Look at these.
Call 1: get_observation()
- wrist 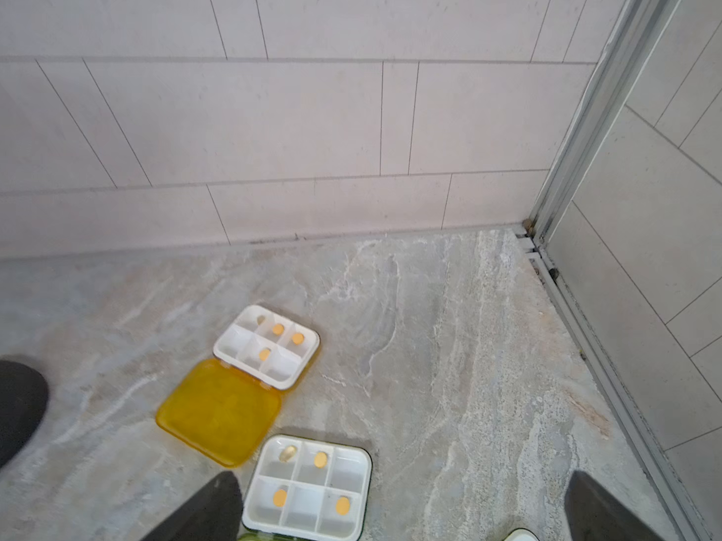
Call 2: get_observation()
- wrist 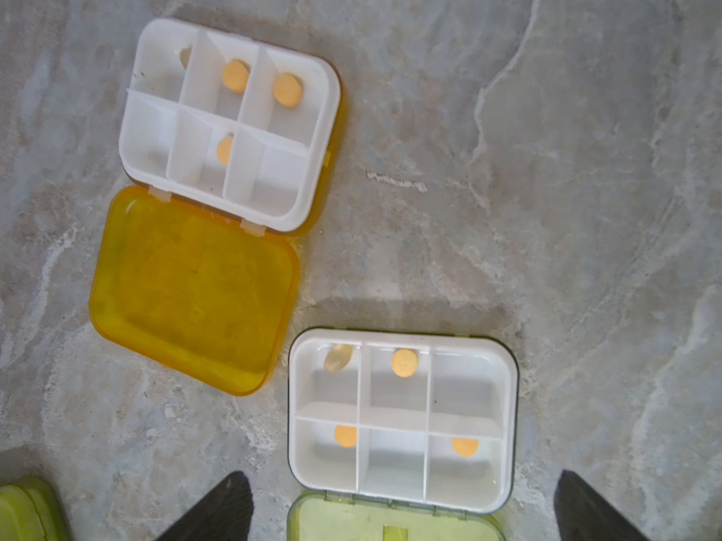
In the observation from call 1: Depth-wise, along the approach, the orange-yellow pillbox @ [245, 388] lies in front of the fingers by nineteen centimetres.
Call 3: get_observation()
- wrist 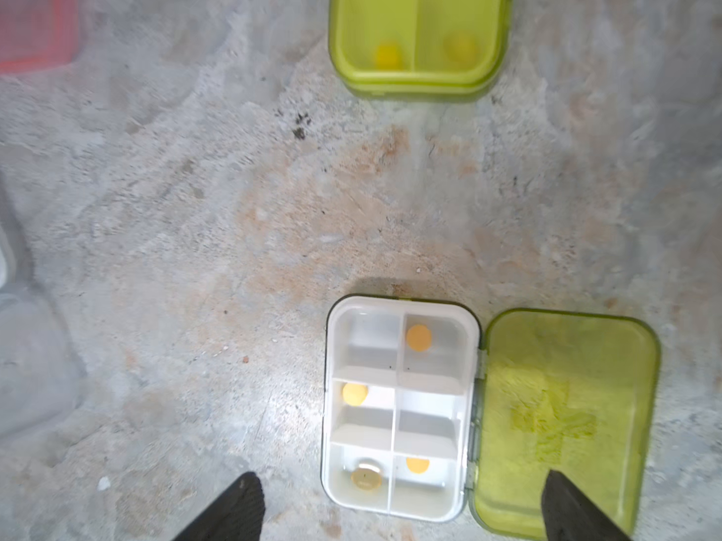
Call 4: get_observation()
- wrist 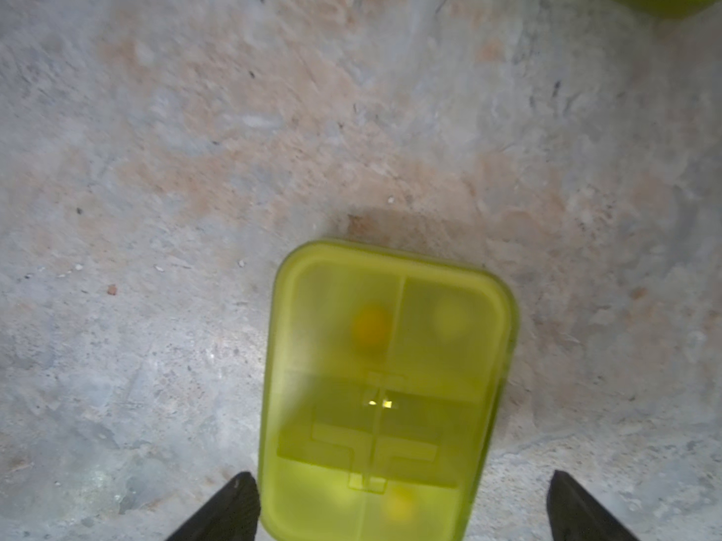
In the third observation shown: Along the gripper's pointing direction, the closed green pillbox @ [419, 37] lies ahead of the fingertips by ten centimetres.
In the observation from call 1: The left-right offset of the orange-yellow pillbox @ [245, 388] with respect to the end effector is fifteen centimetres left.
